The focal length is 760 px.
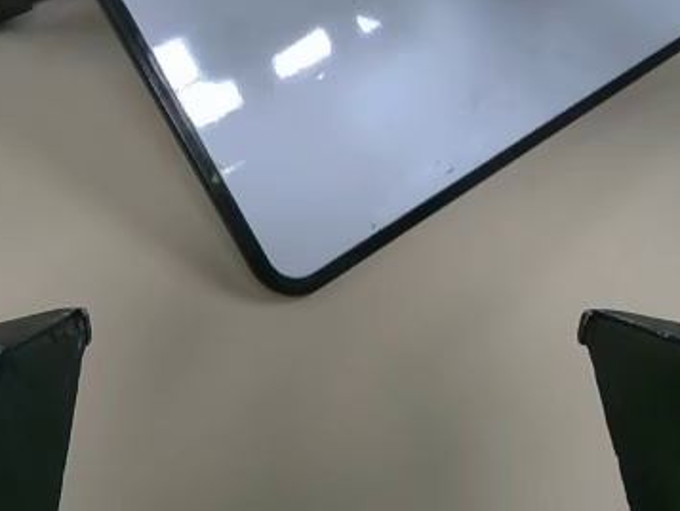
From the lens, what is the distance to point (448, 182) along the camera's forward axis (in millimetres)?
221

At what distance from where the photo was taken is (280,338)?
20.0cm

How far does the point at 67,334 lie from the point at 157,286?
0.381 ft

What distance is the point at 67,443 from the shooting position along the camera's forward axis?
91mm

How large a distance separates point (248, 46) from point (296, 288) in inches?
2.59

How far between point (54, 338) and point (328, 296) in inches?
5.01

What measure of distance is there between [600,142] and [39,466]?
220mm

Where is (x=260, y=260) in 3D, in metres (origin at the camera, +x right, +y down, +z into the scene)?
(-0.021, 0.001, 0.195)

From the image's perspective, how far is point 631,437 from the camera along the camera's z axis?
0.307ft

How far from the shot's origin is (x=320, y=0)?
0.209m

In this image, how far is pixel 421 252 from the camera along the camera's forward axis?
221 mm

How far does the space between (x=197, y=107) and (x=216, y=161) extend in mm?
15

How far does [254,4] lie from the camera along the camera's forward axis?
7.92 inches

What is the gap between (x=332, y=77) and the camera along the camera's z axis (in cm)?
20.9

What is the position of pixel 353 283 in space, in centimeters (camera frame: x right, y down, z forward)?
(0.3, 0.8, 21.3)

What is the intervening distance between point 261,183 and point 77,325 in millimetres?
104

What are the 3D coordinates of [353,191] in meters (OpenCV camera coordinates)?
(0.003, -0.017, 0.208)

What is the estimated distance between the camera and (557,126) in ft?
0.786
